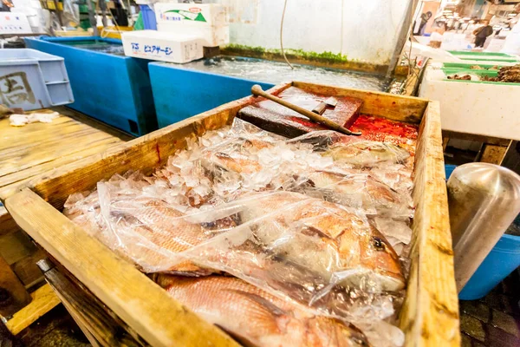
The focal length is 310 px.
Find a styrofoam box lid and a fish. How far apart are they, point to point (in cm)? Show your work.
Styrofoam box lid: pixel (159, 36), depth: about 197.2 cm
Fish: pixel (324, 238), depth: about 68.2 cm
Difference across the image: about 128.1 cm
Depth difference = 197.2 - 68.2 = 129.0 cm
Straight-line distance = sqrt(difference across the image^2 + depth difference^2) = sqrt(128.1^2 + 129.0^2) = 181.8 cm
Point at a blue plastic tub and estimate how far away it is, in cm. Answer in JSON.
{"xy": [105, 81], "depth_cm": 226.2}
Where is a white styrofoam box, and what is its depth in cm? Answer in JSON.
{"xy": [162, 46], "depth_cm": 191.8}
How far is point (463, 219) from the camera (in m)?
0.828
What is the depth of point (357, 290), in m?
0.624
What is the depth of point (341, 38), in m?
2.083
